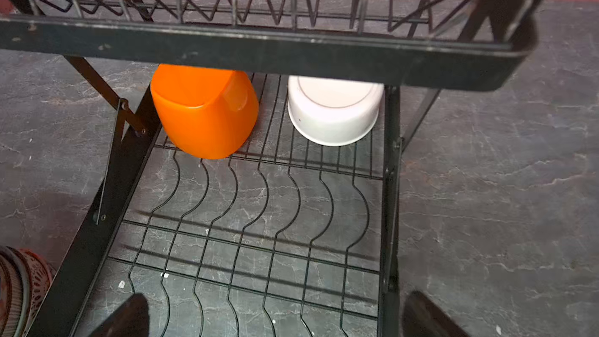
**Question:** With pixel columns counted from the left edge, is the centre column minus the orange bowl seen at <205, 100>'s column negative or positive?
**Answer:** positive

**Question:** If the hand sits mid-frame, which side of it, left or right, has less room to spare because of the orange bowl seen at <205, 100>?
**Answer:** left

